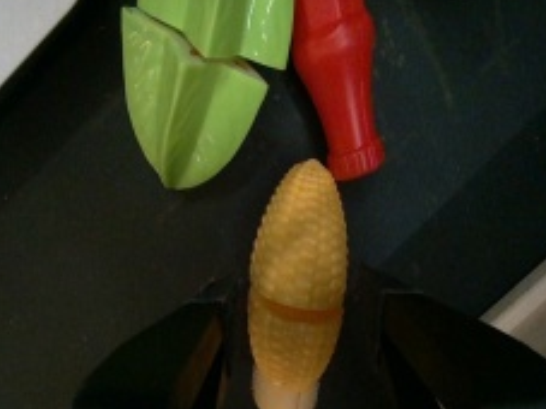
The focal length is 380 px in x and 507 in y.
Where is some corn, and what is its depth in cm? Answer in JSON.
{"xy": [297, 280], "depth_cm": 13.4}
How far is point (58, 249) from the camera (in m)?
0.17
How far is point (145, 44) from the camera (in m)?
0.12
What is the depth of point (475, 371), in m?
0.07
